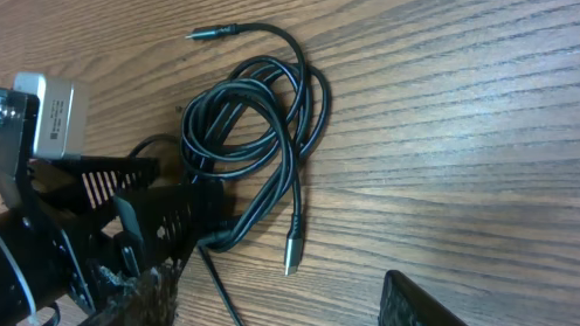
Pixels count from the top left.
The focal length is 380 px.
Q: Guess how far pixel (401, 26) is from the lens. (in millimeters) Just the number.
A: 222
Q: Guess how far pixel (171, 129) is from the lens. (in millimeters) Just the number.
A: 309
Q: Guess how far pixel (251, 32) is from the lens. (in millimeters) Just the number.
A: 272
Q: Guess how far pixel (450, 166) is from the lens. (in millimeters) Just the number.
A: 212
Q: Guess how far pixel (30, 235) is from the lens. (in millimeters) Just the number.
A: 192
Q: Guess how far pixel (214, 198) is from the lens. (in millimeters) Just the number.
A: 255
